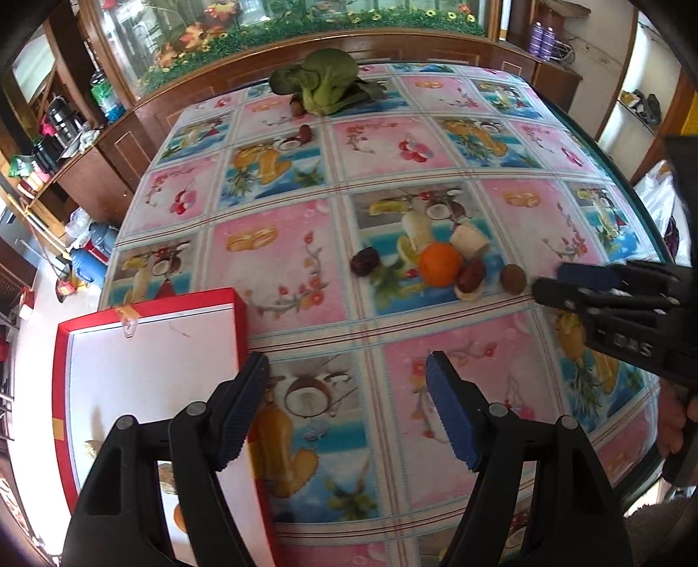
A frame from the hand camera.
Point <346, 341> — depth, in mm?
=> Its depth is about 193 millimeters.
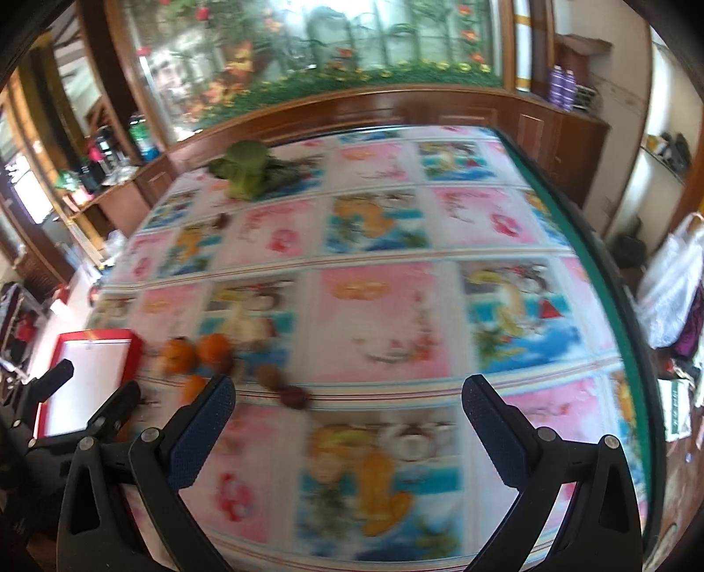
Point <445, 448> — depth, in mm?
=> Its depth is about 173 millimeters.
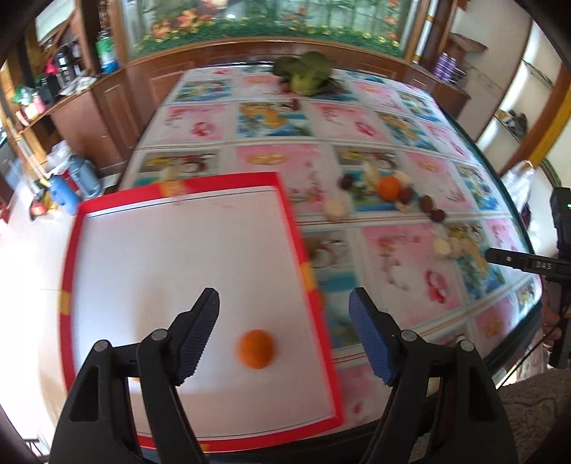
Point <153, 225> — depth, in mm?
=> Its depth is about 215 millimeters.
